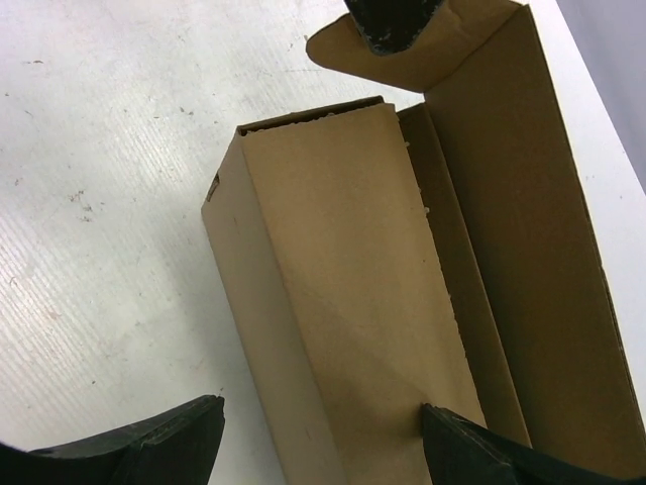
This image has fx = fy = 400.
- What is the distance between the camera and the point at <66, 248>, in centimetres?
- Depth: 25.7 cm.
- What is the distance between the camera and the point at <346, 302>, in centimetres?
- Depth: 13.0 cm.
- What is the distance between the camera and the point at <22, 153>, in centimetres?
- Depth: 24.7 cm.
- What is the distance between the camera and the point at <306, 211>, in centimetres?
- Depth: 12.7 cm.
